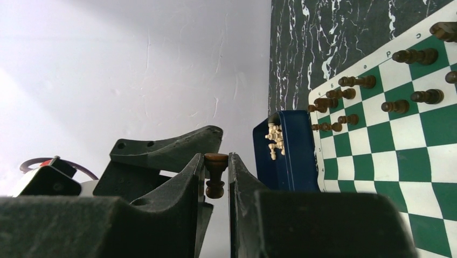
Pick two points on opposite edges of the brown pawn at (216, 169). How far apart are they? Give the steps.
True size ~ 2.7 cm
Opposite edges: (216, 153), (216, 198)
Apparent size = 198 - 153 = 45 px
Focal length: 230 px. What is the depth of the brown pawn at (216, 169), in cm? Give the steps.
Distance from the camera = focal length * true size / apparent size = 230 * 2.7 / 45 = 13.8 cm
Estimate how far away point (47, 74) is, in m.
0.577
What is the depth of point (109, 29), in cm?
58.7
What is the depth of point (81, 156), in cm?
63.0
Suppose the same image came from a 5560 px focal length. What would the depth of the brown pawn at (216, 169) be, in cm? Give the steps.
Distance from the camera = focal length * true size / apparent size = 5560 * 2.7 / 45 = 333.6 cm
